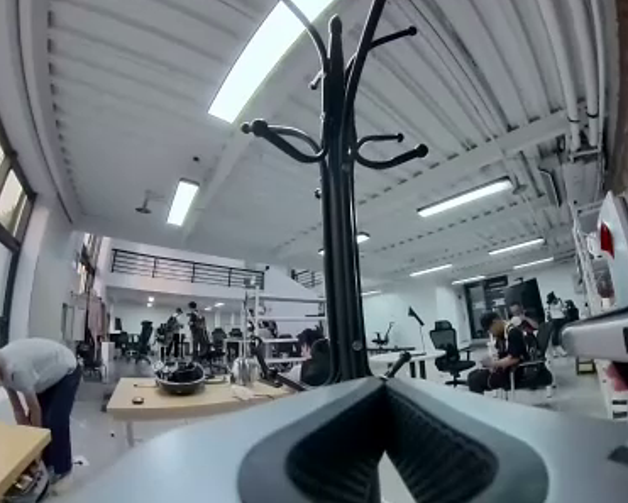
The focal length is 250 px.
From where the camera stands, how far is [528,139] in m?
1.823

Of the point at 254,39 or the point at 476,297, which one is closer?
the point at 254,39

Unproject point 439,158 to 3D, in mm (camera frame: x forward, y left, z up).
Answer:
(2592, -1385, 1100)

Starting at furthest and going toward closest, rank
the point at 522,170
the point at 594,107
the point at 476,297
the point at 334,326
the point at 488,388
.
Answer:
the point at 476,297 > the point at 522,170 > the point at 488,388 > the point at 594,107 > the point at 334,326

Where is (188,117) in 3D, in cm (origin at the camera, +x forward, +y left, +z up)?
(216.0, 115.9, 117.0)

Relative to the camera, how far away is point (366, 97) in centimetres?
192.0

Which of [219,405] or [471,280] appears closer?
[219,405]

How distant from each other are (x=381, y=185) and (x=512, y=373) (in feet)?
8.819

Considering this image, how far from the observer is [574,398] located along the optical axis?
1.546 meters

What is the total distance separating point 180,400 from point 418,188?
307.8 cm

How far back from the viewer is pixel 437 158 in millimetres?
2594

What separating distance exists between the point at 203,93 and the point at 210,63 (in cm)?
30.6

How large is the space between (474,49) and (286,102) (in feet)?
4.994

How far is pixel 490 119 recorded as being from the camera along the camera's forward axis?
1.858 metres

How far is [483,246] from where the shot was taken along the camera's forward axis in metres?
3.703

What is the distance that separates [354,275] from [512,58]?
224.2 centimetres

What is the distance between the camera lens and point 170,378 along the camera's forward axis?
56.91 inches

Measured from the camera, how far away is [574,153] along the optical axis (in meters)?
1.582

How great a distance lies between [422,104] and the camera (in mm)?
1902

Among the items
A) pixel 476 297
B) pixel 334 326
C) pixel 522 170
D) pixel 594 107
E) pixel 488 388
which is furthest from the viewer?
pixel 476 297

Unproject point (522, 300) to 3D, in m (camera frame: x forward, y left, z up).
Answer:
(3.193, -3.324, -0.807)

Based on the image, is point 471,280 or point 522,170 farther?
point 471,280

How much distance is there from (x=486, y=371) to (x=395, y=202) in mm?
2341
